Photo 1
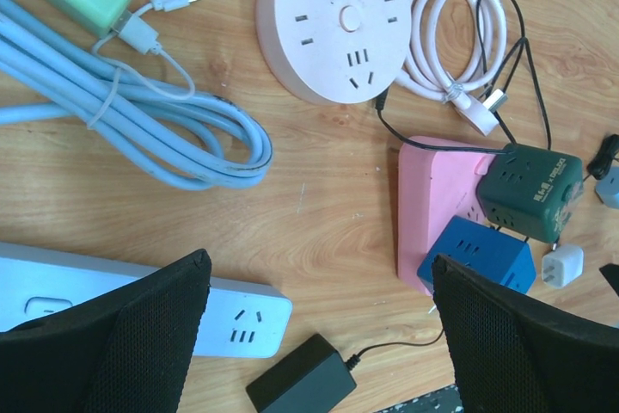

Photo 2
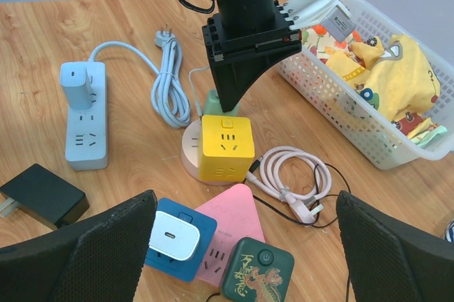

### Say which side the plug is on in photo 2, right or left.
left

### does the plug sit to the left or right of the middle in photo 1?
right

